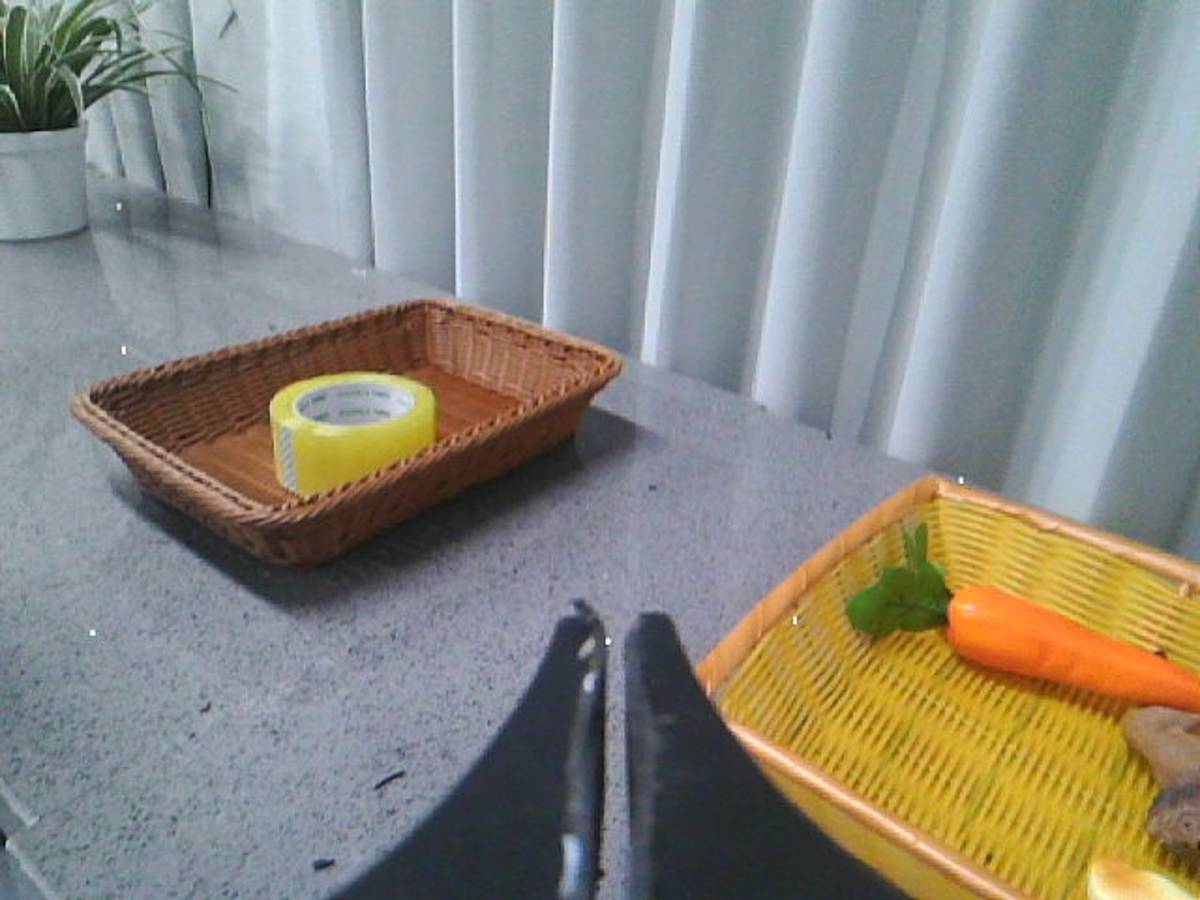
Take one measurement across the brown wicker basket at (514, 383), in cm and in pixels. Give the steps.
True size ≈ 34.3 cm
Edge pixels: (146, 488), (620, 365)
Apparent size = √((620 - 146)² + (488 - 365)²) = 490 px
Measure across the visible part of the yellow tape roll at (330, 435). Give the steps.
True size ≈ 10.8 cm
Edge pixels: (274, 443), (436, 411)
Apparent size = √((436 - 274)² + (443 - 411)²) = 165 px
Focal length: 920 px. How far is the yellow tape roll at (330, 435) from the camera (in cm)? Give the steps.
Distance = focal length × true size / apparent size = 920 × 10.8 / 165 = 60.2 cm
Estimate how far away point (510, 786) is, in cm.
7.6
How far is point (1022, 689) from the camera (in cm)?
49.5
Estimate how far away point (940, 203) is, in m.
0.700
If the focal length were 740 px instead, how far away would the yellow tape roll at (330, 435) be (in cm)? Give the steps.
Distance = focal length × true size / apparent size = 740 × 10.8 / 165 = 48.4 cm
